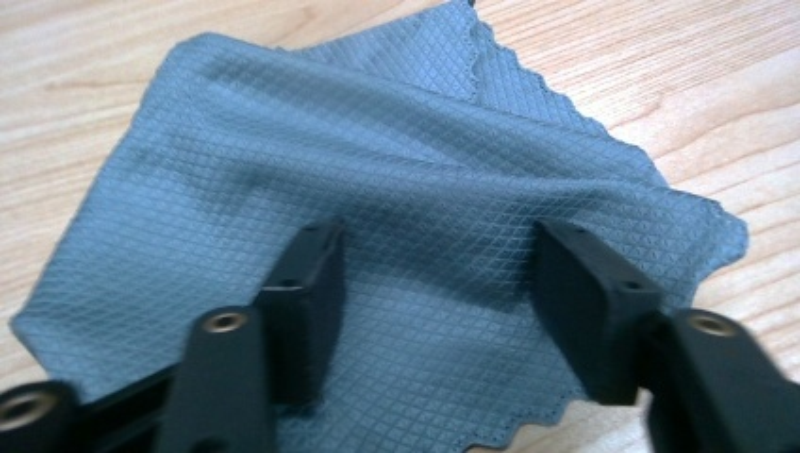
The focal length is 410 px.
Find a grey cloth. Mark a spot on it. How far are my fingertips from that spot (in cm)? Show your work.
Where the fingertips would meet: at (435, 254), depth ≈ 11.4 cm
Grey cloth: at (389, 129), depth ≈ 11.3 cm
Ahead = object depth − fingertip depth = 11.3 − 11.4 = -0.1 cm
Right of the fingertips ≈ -1.3 cm
Down from the fingertips ≈ -3.4 cm
Distance = √(ahead² + right² + down²) = √((-0.1)² + (-1.3)² + (-3.4)²) = 3.6 cm
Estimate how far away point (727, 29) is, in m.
0.152
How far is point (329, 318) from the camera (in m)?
0.078
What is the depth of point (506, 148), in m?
0.106
